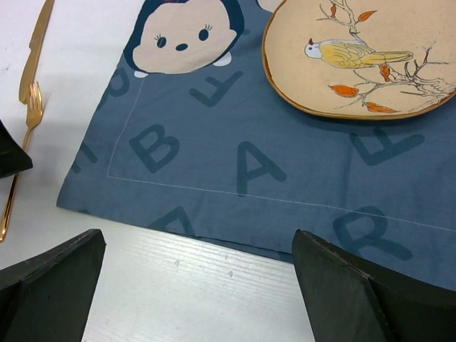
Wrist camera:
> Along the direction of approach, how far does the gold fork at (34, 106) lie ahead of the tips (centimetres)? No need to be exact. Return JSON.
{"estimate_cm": 28}
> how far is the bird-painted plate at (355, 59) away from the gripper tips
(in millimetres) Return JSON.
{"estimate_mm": 287}
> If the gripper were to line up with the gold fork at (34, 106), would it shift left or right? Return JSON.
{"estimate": "left"}
